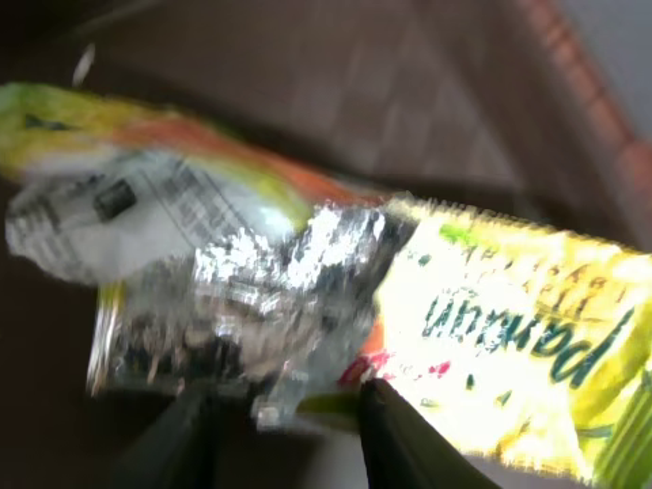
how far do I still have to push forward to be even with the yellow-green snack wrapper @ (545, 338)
1.0 centimetres.
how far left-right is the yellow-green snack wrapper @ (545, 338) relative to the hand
Right: 5.9 centimetres.
